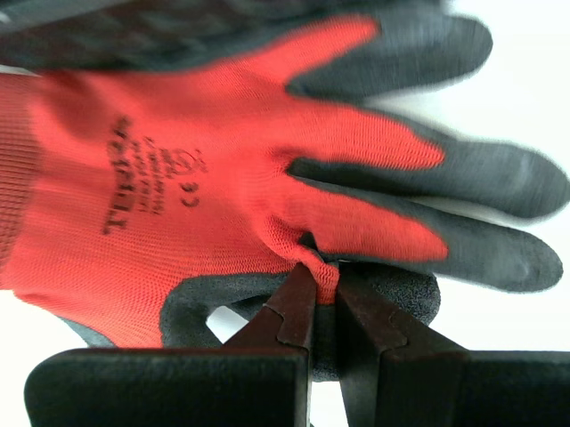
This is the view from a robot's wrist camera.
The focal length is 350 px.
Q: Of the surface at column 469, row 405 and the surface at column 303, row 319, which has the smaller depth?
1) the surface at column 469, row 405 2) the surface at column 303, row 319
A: 1)
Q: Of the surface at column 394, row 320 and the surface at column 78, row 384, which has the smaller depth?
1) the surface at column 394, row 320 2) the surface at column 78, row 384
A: 2)
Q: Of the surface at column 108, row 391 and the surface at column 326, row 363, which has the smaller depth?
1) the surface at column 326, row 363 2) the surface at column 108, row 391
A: 2)
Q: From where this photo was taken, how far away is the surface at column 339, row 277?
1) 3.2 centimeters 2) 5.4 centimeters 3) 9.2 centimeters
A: 3)
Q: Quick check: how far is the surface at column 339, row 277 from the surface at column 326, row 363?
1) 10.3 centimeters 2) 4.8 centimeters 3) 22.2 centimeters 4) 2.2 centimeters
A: 4)
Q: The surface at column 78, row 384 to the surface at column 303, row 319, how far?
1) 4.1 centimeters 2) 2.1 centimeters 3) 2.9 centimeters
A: 1)
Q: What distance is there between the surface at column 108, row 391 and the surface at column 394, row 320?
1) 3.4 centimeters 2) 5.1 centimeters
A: 2)
